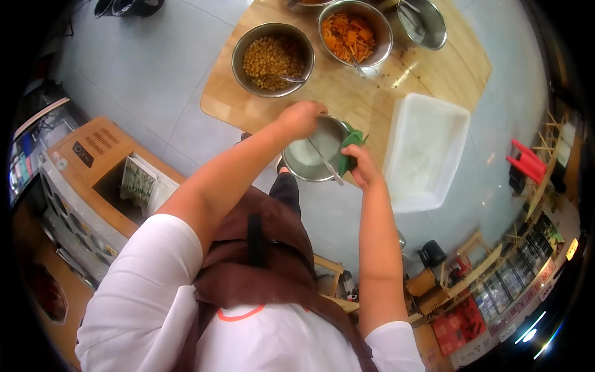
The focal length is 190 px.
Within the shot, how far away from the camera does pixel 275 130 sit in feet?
1.032

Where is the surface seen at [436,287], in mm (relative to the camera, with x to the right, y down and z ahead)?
(1624, 1204, 1639)

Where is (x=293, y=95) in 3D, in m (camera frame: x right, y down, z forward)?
(-0.020, -0.225, 0.430)

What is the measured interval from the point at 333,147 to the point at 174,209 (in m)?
0.398

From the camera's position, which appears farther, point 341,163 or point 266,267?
point 341,163

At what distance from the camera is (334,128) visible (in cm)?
47.0

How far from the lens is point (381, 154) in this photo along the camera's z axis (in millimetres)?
538

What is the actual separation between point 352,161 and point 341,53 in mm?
263

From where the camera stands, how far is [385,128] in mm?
495

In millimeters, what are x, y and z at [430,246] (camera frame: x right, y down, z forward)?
(1621, 752, 1929)

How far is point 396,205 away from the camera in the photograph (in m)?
0.571

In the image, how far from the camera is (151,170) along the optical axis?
83.7 cm

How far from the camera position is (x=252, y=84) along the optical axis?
1.269ft

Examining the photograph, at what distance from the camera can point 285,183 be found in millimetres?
865

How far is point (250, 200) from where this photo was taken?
1.819ft

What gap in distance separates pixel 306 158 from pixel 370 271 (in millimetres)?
315

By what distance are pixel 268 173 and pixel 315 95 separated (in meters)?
0.556

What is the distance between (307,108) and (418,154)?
0.378m

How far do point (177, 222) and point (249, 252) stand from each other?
168 millimetres
